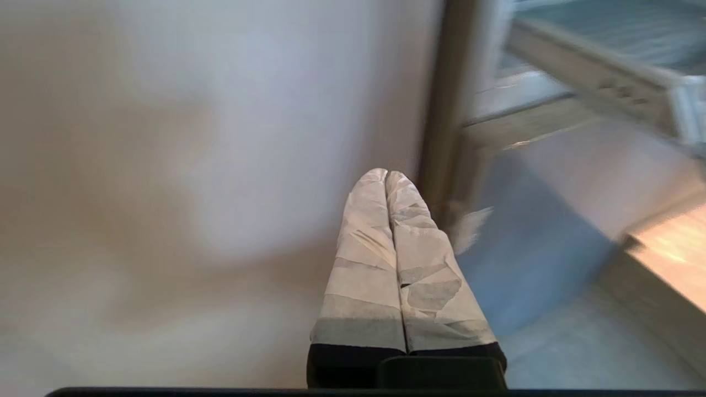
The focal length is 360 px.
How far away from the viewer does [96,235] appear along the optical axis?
34.7 cm

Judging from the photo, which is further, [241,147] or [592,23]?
[592,23]

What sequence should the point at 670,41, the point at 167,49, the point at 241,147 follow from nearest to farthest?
the point at 167,49 < the point at 241,147 < the point at 670,41

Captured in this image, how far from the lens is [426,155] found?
49.0 centimetres

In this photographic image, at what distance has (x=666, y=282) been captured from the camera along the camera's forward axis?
1189mm

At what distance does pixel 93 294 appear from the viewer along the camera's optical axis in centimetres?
39.3

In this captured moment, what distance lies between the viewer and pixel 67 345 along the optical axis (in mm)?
426

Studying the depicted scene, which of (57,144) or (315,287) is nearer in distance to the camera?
(57,144)

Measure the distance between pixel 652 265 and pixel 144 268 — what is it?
1519 millimetres

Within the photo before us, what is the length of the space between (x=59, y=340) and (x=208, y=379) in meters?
0.280

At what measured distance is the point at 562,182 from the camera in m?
0.523

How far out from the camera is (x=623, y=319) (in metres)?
1.093

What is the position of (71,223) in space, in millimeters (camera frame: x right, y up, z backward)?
(-261, -19, -328)

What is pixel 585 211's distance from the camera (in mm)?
640

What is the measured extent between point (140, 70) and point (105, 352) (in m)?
0.390

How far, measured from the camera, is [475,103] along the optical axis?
1.428ft

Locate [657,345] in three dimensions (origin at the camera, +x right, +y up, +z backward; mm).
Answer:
(884, -417, -1041)

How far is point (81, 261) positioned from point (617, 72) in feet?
1.841

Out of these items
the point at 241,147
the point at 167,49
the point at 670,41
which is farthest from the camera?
the point at 670,41

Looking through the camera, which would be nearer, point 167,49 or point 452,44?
point 167,49

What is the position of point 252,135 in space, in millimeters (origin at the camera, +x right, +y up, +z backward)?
(-99, 66, -351)

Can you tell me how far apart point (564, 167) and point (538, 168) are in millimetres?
58

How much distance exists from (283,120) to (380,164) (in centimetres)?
14.9
